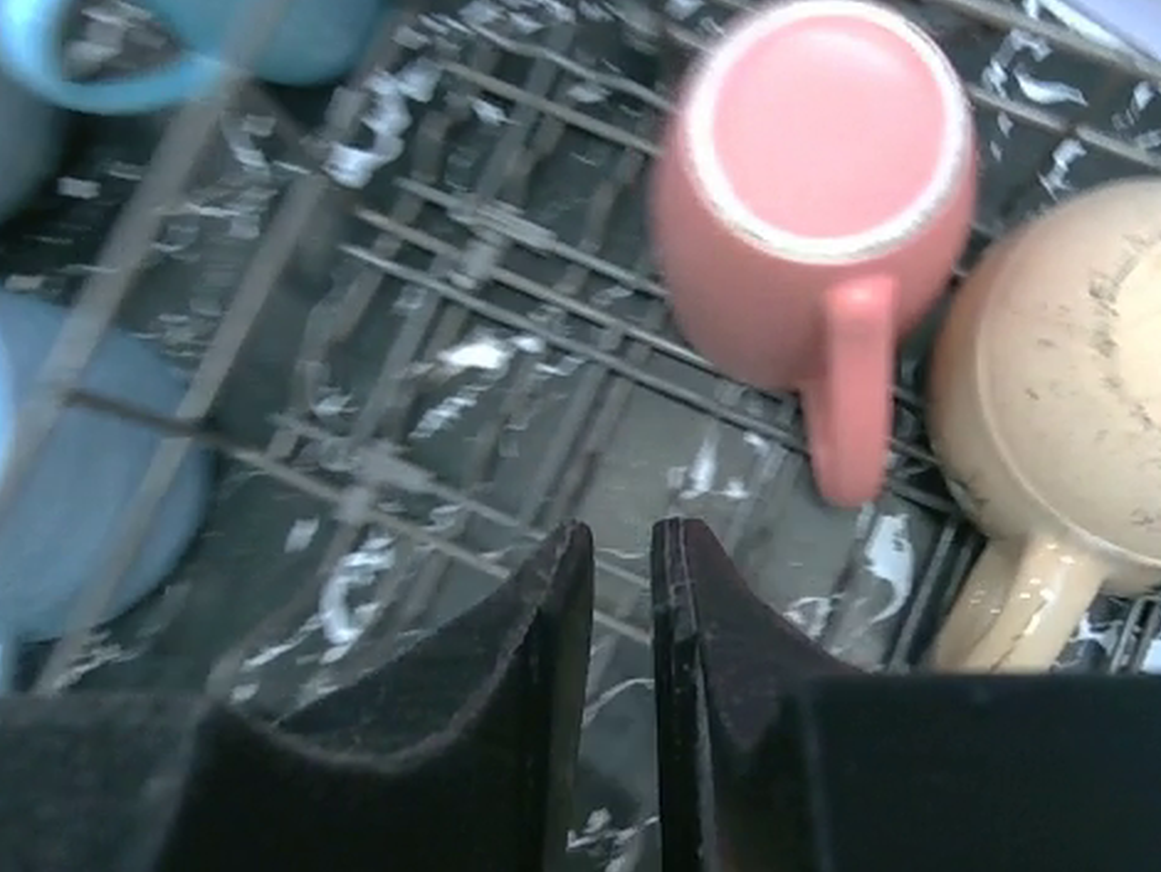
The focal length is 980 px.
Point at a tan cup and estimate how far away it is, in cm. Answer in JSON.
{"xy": [1159, 403], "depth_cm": 19.9}
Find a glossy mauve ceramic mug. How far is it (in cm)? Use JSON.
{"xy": [813, 181], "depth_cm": 19.7}
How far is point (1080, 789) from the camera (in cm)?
3.2
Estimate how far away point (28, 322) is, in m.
0.245
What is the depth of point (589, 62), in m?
0.323
